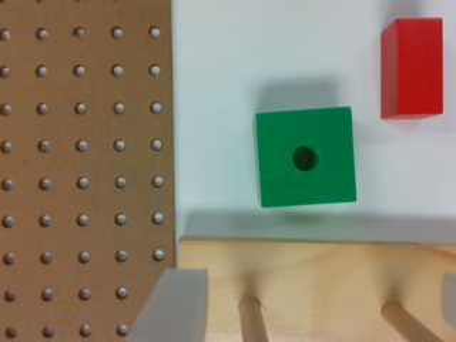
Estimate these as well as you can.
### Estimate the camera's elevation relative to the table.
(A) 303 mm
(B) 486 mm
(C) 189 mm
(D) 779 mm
(A)

